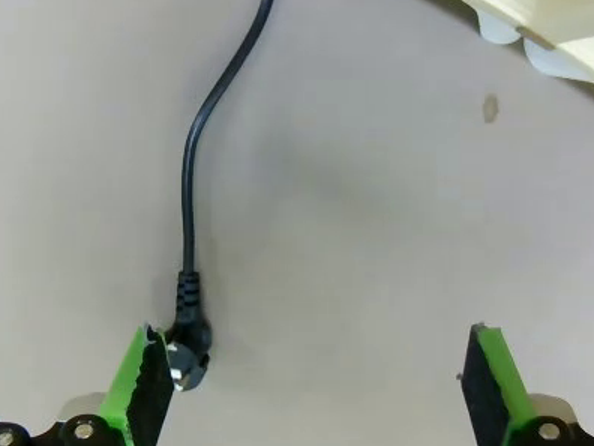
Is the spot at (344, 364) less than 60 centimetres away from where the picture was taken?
Yes
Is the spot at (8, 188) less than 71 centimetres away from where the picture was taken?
Yes
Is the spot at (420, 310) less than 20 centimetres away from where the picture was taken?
No
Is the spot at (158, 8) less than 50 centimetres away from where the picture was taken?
Yes
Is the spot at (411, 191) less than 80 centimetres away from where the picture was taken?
Yes
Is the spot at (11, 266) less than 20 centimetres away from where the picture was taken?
No
